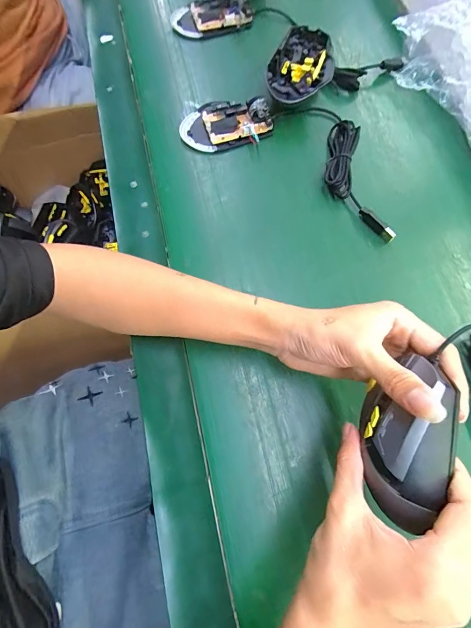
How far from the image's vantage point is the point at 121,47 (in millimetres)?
467

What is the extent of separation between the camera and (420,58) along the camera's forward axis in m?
0.459

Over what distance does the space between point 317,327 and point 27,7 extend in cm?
76.8

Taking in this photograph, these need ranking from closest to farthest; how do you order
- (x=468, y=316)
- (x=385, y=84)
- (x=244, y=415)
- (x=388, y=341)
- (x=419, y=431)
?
(x=419, y=431), (x=388, y=341), (x=244, y=415), (x=468, y=316), (x=385, y=84)

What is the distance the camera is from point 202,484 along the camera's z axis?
0.283m

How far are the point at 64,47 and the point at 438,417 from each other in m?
0.883

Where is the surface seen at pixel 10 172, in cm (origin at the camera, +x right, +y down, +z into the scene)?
(-46.0, -28.6, 68.6)

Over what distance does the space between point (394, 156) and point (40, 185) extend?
2.320 ft

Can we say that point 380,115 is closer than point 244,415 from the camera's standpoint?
No

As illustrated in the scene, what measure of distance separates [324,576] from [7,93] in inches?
33.23

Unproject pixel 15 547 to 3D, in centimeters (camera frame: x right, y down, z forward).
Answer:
(-18.4, 19.5, 26.3)

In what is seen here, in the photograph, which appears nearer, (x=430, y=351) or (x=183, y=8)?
(x=430, y=351)

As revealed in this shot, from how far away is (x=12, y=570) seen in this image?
0.838ft

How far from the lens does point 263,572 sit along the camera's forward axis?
0.267 m

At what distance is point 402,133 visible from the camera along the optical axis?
0.431 m

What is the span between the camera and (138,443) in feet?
1.302

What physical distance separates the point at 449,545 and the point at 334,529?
0.204 feet

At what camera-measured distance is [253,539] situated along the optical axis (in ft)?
0.899

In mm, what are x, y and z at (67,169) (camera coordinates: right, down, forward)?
(-362, -309, 727)

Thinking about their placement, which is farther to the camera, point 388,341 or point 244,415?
point 244,415

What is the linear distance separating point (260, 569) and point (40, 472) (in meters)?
0.230

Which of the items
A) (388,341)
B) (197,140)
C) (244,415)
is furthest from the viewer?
(197,140)

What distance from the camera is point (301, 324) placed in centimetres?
25.1
